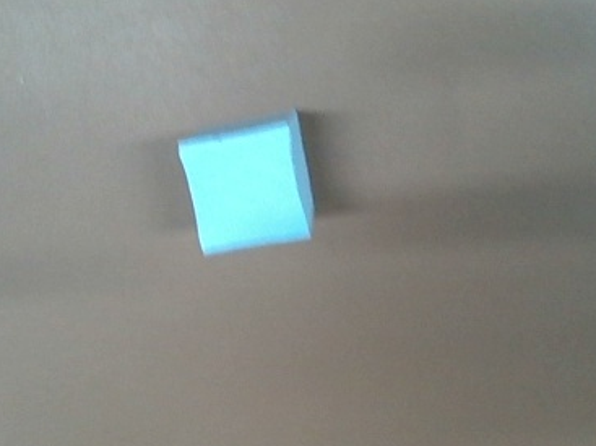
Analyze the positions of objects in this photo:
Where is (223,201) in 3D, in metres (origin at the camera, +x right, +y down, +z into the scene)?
(-0.038, -0.010, 0.321)

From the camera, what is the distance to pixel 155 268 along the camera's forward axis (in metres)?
0.401

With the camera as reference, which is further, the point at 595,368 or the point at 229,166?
the point at 595,368

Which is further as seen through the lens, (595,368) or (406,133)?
(595,368)

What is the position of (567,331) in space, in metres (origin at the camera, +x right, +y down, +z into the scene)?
(0.170, 0.069, 0.398)

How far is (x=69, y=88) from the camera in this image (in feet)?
1.218

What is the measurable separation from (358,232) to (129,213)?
0.468 ft

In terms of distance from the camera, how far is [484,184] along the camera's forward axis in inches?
14.77

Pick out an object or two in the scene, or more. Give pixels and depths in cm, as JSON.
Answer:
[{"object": "blue block", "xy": [246, 184], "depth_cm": 31.8}]

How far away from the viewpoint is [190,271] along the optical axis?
400 millimetres

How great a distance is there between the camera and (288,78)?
36.4 cm

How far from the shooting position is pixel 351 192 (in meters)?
0.381

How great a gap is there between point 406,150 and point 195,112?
12.5 centimetres

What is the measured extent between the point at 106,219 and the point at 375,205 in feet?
0.551

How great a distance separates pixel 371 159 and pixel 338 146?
0.021 meters

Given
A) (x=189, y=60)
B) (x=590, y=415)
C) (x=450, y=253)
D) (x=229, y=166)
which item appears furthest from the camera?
(x=590, y=415)

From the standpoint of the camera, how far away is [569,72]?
1.166 feet

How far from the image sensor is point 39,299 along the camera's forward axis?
411mm
